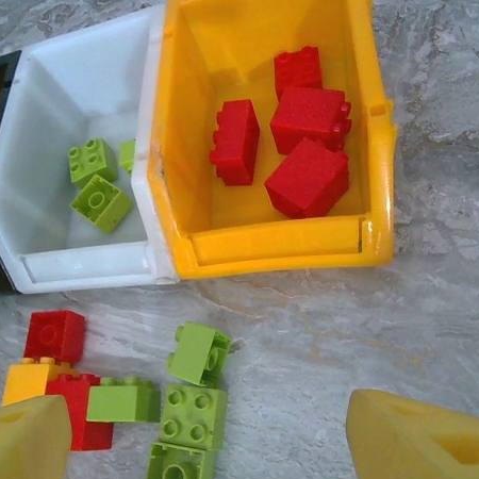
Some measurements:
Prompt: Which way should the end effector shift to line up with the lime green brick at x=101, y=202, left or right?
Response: left

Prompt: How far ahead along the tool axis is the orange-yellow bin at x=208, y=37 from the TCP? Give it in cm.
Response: 25.6

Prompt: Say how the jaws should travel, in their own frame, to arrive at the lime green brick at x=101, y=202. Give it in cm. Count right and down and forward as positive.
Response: [-7.4, 2.2, 22.1]

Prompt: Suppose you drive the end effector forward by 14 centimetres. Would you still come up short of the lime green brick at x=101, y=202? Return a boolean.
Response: true

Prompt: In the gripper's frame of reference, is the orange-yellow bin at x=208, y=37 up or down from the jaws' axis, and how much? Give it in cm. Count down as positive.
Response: -8.7

